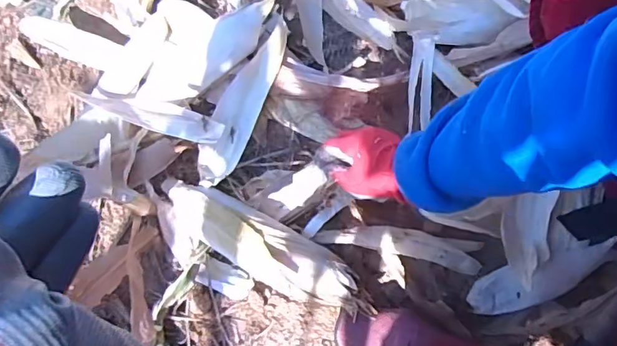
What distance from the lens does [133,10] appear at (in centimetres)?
75.5

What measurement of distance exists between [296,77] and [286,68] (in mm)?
21

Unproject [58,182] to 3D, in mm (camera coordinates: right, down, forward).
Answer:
(-78, 3, 152)

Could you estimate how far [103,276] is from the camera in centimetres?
64.3

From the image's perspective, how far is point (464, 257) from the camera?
2.052 feet

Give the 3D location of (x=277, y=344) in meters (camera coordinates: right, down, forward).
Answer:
(-0.040, 0.223, 0.631)

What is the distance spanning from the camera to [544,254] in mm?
587

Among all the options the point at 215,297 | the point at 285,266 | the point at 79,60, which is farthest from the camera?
the point at 79,60

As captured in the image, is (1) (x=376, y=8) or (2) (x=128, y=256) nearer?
(2) (x=128, y=256)

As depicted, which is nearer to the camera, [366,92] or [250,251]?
[250,251]

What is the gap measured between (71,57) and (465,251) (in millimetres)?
631

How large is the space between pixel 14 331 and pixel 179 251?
60.6 cm

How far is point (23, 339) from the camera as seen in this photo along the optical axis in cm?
8.8

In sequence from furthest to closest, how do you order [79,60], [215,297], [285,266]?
1. [79,60]
2. [215,297]
3. [285,266]

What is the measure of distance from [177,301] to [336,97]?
35.6 centimetres

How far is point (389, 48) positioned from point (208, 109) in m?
0.285

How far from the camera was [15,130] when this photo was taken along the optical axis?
745mm

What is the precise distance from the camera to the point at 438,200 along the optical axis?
0.467m

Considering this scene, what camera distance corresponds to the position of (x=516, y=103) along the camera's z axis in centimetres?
36.6

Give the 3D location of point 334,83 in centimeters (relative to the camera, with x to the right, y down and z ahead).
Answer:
(3.6, -12.2, 66.1)

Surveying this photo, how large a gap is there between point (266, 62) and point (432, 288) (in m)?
0.383

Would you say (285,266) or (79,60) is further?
(79,60)

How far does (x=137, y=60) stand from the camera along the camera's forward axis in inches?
28.85
